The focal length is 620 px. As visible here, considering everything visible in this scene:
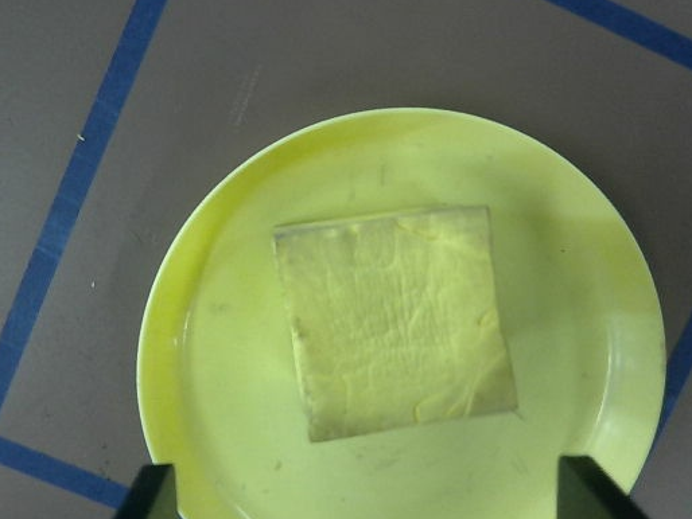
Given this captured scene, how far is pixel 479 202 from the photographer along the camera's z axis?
9.08 inches

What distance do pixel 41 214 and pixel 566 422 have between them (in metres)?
0.211

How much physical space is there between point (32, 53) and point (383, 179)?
13.3 centimetres

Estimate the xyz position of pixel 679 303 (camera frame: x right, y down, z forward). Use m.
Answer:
(0.128, 0.017, 0.246)

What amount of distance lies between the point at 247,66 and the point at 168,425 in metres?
0.132

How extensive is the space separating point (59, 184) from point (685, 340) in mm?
244

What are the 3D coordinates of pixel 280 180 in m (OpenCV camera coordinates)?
(-0.023, -0.028, 0.220)

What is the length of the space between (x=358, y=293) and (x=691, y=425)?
5.69 inches

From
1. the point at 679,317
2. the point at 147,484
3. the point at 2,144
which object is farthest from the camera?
the point at 679,317

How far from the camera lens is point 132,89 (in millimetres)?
219

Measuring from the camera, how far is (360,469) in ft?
0.784

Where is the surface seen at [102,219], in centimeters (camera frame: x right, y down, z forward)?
(-8.9, -1.5, 22.4)

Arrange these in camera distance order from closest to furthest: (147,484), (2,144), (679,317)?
(147,484), (2,144), (679,317)

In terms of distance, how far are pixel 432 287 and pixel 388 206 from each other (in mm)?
33

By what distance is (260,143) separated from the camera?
225 mm

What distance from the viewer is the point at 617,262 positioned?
0.753 feet

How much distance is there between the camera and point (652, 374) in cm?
23.3

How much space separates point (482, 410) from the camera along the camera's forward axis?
23.7 cm

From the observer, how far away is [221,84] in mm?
222

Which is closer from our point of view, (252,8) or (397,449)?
(252,8)

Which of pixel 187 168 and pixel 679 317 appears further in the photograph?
pixel 679 317

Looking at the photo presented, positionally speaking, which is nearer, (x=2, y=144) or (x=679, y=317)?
(x=2, y=144)

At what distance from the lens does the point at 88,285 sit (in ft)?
0.741
